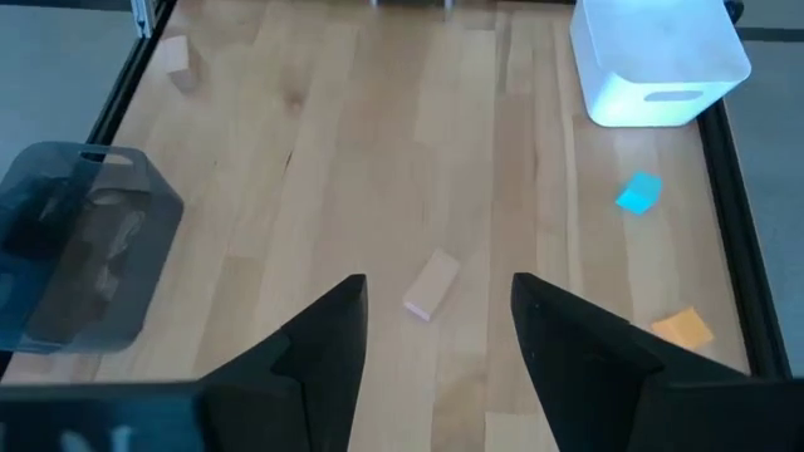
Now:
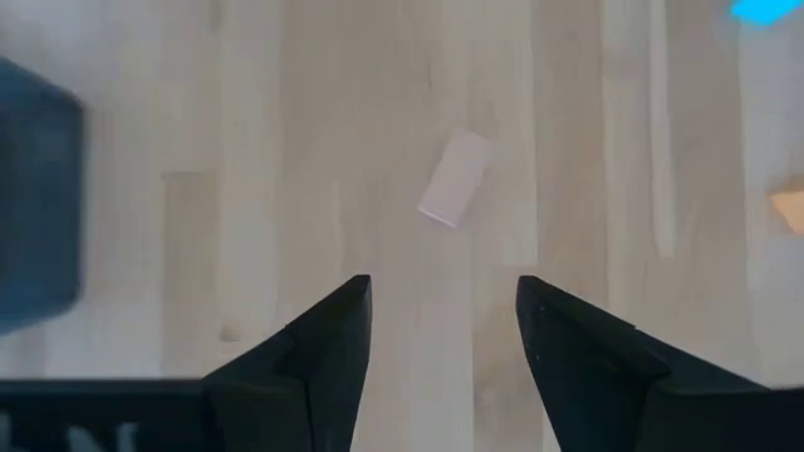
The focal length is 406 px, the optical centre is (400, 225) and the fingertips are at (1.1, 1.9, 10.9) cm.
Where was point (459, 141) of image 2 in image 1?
[437, 258]
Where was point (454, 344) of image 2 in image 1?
[418, 411]
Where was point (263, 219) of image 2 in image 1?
[290, 295]
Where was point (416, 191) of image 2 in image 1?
[403, 290]
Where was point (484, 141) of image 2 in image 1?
[455, 260]
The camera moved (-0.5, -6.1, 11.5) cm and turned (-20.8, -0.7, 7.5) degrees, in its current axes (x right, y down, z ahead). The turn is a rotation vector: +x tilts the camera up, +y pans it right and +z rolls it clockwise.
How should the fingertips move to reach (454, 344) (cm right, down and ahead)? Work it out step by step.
In image 1: (418, 411)
Lens distortion: small
With the camera's turn undone = (418, 411) rotated by (20.8, 0.7, -7.5) degrees = (434, 249)
Shift in y = 249 - 344 = -95 px
Pixels from centre = 249 - 225 = 24 px
Depth = (focal length * move down - pixels from centre * move ahead) / shift = (406 * (-6.1) - 24 * 11.5) / (-95) = (-2476.6 - 276) / (-95) = -2752.6 / (-95) = 29.0 cm
Right of the camera = (x - centre x) * depth / focal length = (454 - 400) * 29.0 / 406 = 3.9 cm
Down from the camera = (y - centre y) * depth / focal length = (344 - 225) * 29.0 / 406 = 8.5 cm
From the fingertips = (right, down, depth) - fingertips = (3.9, 8.5, 29.0) - (1.1, 1.9, 10.9) = (2.8, 6.6, 18.1) cm
If I closed now, would that point be between the fingertips? no
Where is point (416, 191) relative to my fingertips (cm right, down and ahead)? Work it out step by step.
In image 1: (403, 290)
Lens distortion: small
With the camera's turn undone = (403, 290) rotated by (20.8, 0.7, -7.5) degrees = (407, 140)
Shift in y = 140 - 191 = -51 px
Pixels from centre = 140 - 225 = -85 px
Depth = (focal length * move down - pixels from centre * move ahead) / shift = (406 * (-6.1) - (-85) * 11.5) / (-51) = (-2476.6 - (-977.5)) / (-51) = -1499.1 / (-51) = 29.4 cm
Right of the camera = (x - centre x) * depth / focal length = (416 - 400) * 29.4 / 406 = 1.2 cm
Down from the camera = (y - centre y) * depth / focal length = (191 - 225) * 29.4 / 406 = -2.5 cm
From the fingertips = (right, down, depth) - fingertips = (1.2, -2.5, 29.4) - (1.1, 1.9, 10.9) = (0.1, -4.4, 18.5) cm
If I closed now, would that point be between the fingertips? no
